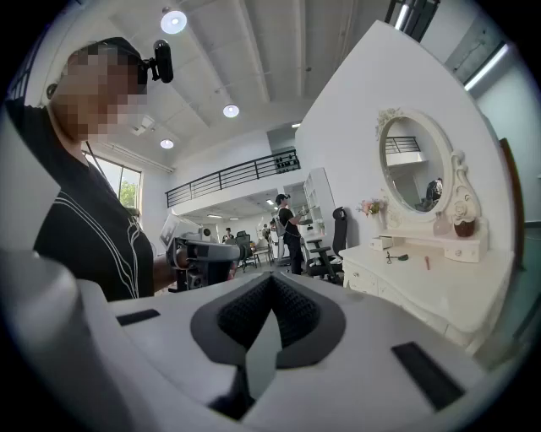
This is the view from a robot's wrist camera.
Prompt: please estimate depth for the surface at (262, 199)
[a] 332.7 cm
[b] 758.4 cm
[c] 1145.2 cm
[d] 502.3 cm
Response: [d] 502.3 cm

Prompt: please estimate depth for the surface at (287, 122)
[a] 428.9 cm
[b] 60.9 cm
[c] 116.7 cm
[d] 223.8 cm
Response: [a] 428.9 cm

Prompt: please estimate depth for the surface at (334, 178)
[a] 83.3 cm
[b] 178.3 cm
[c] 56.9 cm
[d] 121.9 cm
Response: [b] 178.3 cm

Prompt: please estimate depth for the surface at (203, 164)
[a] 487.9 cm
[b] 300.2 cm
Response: [a] 487.9 cm

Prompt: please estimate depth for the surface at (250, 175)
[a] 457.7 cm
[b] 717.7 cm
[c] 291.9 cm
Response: [a] 457.7 cm

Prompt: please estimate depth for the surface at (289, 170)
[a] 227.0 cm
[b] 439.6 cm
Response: [b] 439.6 cm

